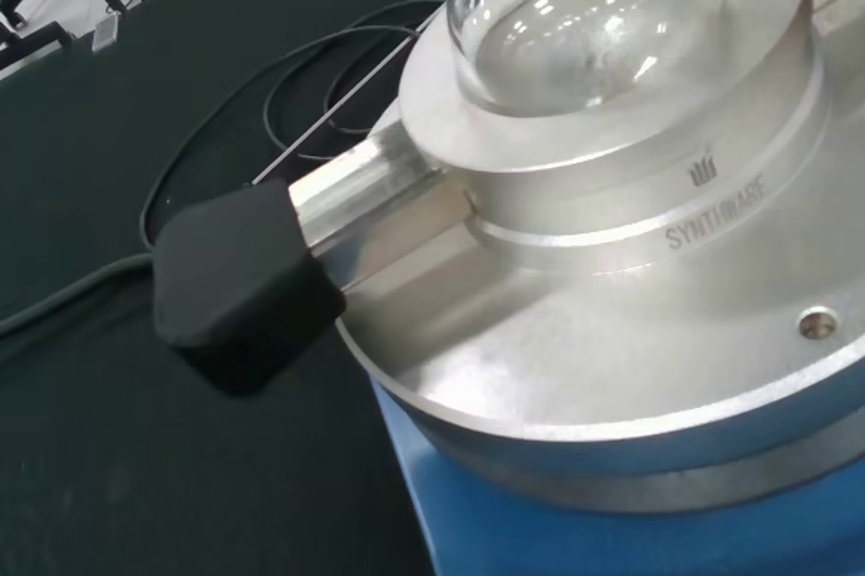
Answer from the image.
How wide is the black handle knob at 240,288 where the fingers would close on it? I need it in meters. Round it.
0.03 m
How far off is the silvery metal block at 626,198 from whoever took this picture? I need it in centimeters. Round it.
15 cm
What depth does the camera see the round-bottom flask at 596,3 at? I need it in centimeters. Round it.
16 cm
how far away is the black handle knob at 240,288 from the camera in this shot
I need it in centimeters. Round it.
16 cm
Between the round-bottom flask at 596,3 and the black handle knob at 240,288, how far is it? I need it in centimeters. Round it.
8 cm
